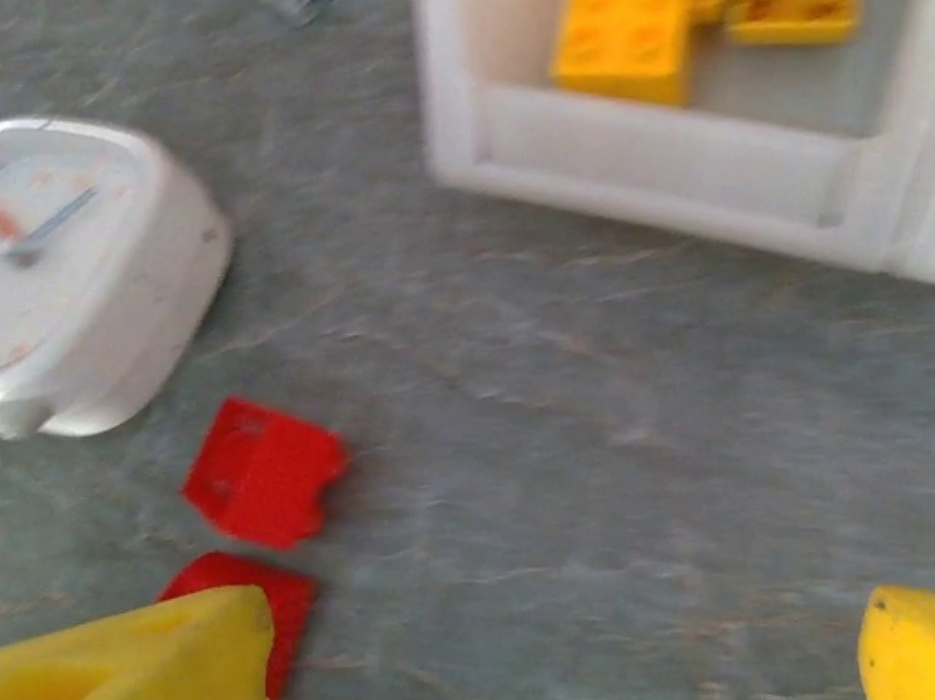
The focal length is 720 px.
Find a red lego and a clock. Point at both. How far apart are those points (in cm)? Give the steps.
Red lego: at (264, 468), depth ≈ 17.7 cm
Clock: at (100, 247), depth ≈ 20.5 cm
Difference in the image plane ≈ 8.4 cm
Depth difference = 20.5 - 17.7 = 2.8 cm
Distance = sqrt(difference in the image plane^2 + depth difference^2) = sqrt(8.4^2 + 2.8^2) = 8.9 cm
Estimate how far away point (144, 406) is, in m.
0.217
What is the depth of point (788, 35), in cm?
19.9
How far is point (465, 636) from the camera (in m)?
0.188
